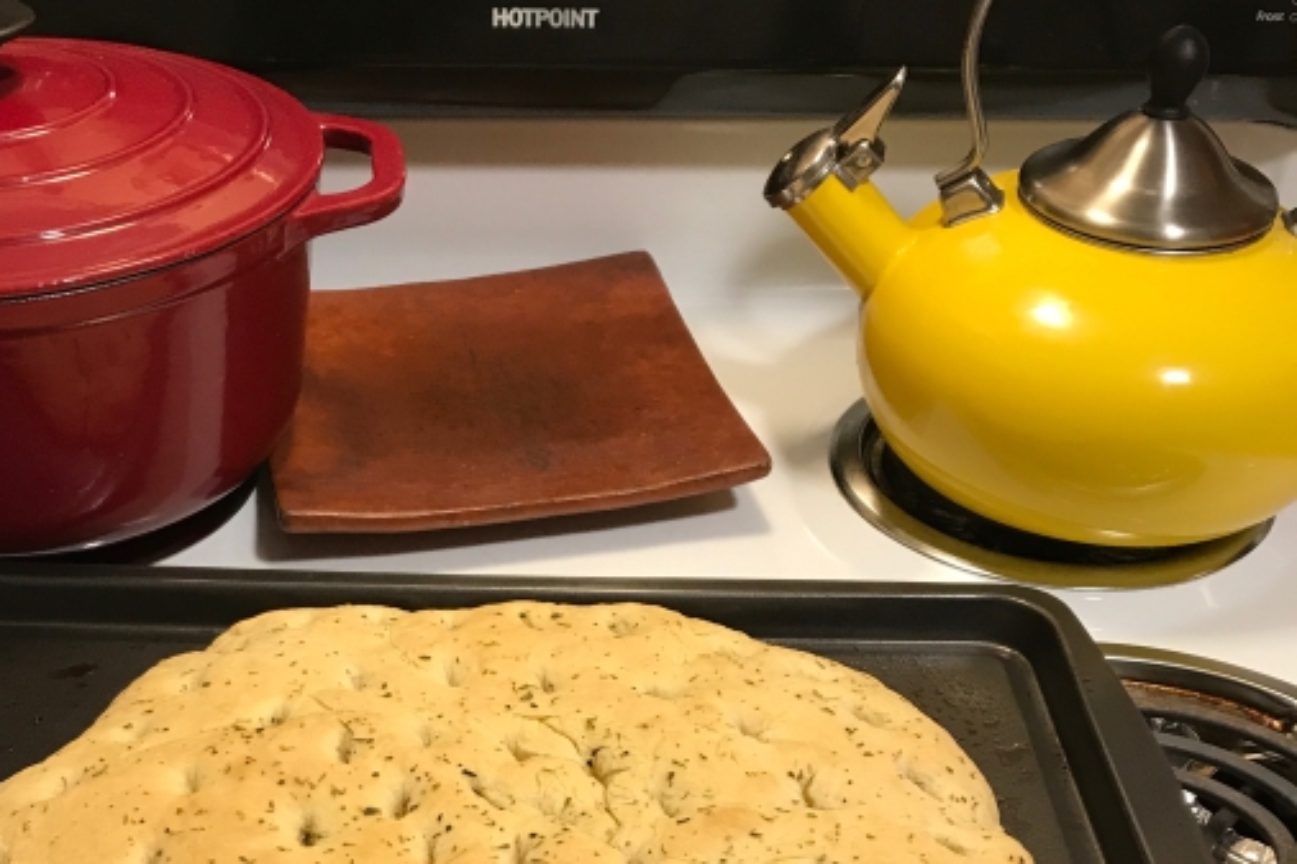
(1) How far off is the dutch oven side handle at (355, 198) from whoever took this picture?
Solution: 34 in.
(2) Guess how far the kettle spout at (847, 193) is from the lens.
Solution: 36 in.
(3) Compute the norm of the vector from the metal burner drip pan at (998, 539) to pixel (242, 729).
Solution: 13 in.
(4) What distance separates the metal burner drip pan at (998, 539) from the camera?
Solution: 37 in.
(5) Work out which of pixel (242, 729) and pixel (890, 70) is closer to the camera.
Solution: Pixel (242, 729).
